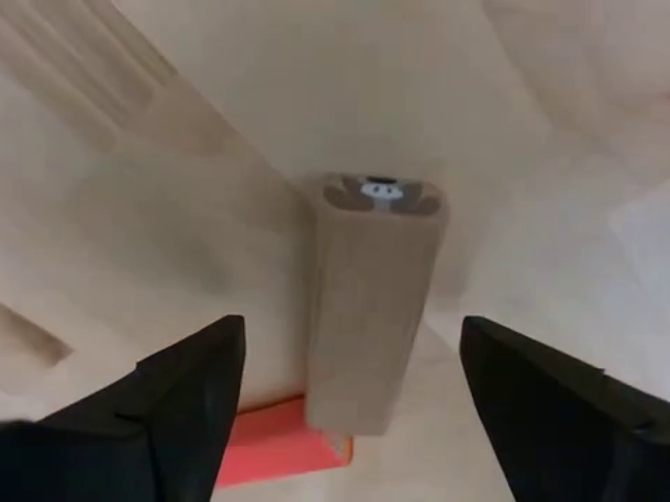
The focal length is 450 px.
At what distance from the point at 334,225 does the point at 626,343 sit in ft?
0.279

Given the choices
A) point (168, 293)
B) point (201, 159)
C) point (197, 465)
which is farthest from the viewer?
point (168, 293)

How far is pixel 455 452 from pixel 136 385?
124 mm

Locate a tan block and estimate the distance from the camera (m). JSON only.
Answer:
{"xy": [371, 301], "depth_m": 0.099}

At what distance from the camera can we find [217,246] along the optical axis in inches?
4.24

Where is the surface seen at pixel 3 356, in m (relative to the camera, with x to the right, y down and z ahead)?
(-0.110, 0.035, 0.143)

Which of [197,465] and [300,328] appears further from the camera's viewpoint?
[300,328]

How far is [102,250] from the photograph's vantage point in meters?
0.112

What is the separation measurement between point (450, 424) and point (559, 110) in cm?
10.2

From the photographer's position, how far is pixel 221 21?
77 mm

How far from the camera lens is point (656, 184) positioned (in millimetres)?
90

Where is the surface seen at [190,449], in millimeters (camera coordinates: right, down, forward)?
(-23, 31, 69)

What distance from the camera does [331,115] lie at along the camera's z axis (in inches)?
3.39

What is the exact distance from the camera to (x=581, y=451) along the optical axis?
68 millimetres

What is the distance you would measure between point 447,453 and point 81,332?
0.126 m

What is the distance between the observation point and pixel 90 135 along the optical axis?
0.092 meters

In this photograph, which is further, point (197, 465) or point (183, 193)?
point (183, 193)

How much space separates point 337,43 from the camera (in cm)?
7.8
